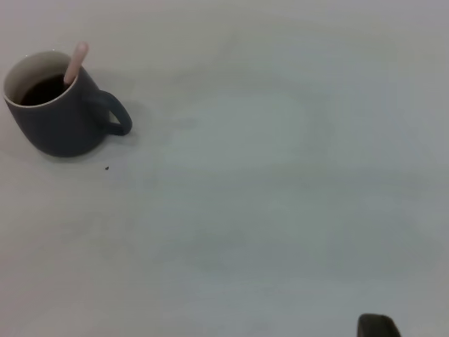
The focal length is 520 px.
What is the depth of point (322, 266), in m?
0.514
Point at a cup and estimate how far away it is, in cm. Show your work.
Position in the image: (58, 123)
Edges: (30, 140), (91, 79)
Apparent size = √((91 - 30)² + (140 - 79)²) = 86 px
Real size ≈ 9.6 cm
Distance from the camera = focal length · real size / apparent size = 520 · 9.6 / 86 = 58.0 cm
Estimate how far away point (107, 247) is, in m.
0.534
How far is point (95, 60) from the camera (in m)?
0.667
